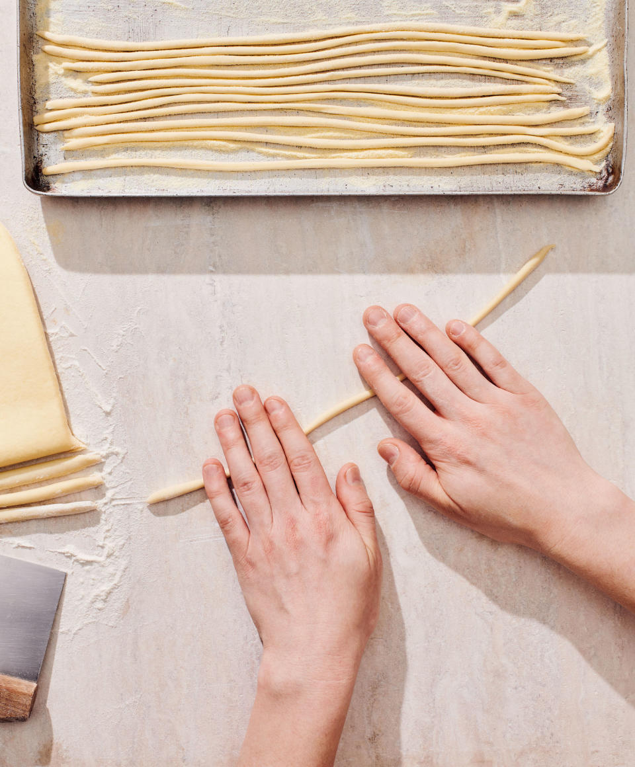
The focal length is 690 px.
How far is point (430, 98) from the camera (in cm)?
42.0
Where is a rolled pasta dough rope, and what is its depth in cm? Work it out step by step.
Pixel: (327, 161)
Opposite edges: (46, 170), (598, 166)
Apparent size = √((598 − 46)² + (170 − 166)²) = 552 px
True size ≈ 32.9 cm
Depth = focal length × true size ÷ apparent size = 690 × 32.9 ÷ 552 = 41.1 cm
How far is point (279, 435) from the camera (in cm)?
42.3
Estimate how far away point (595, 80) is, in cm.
42.1
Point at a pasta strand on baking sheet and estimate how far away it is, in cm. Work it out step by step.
Pixel: (335, 142)
Opposite edges: (70, 142), (606, 145)
Apparent size = √((606 − 70)² + (145 − 142)²) = 536 px
True size ≈ 32.1 cm
Depth = focal length × true size ÷ apparent size = 690 × 32.1 ÷ 536 = 41.3 cm
